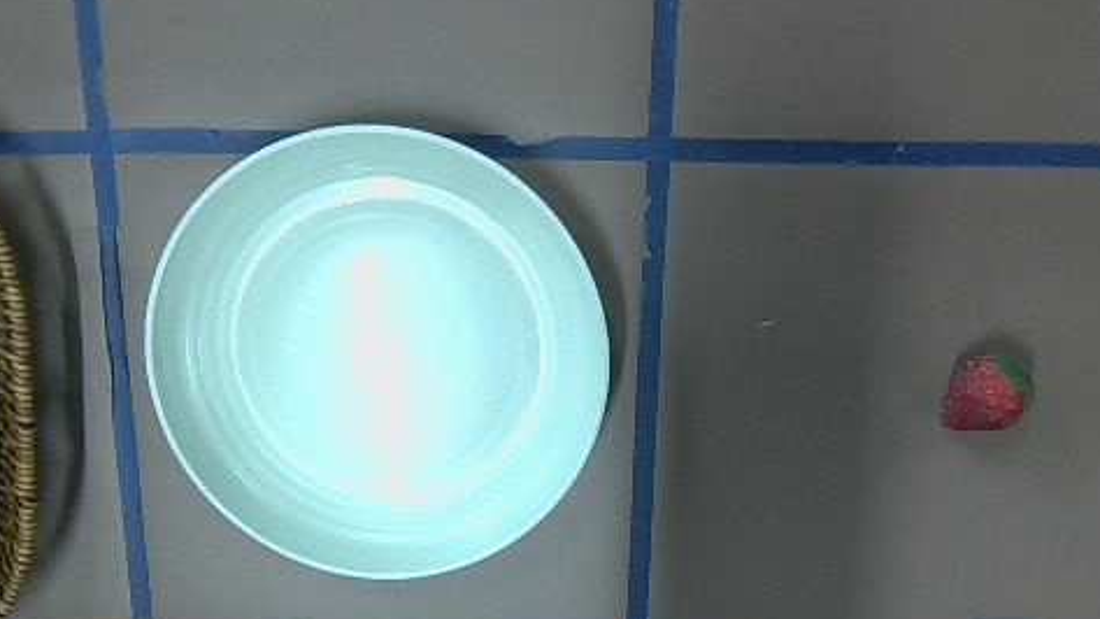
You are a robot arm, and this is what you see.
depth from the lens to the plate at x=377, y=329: 47.4 cm
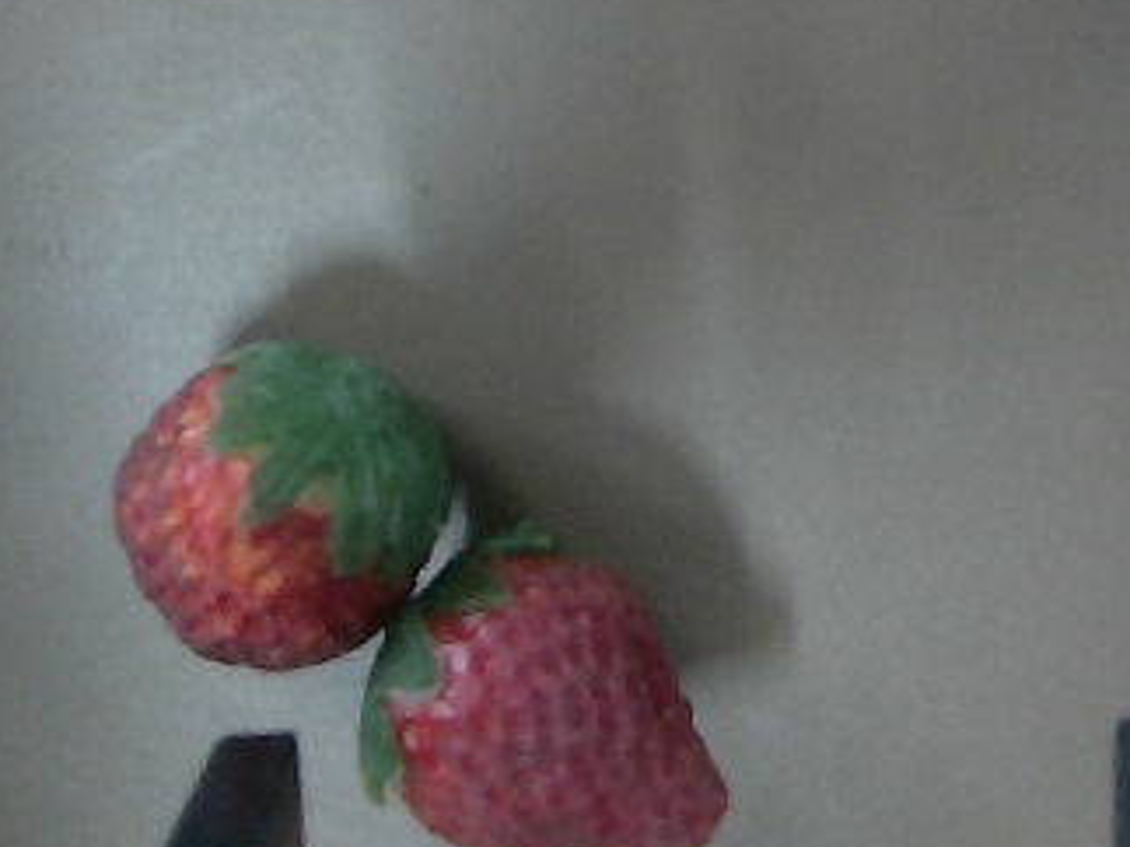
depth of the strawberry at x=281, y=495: 15.1 cm
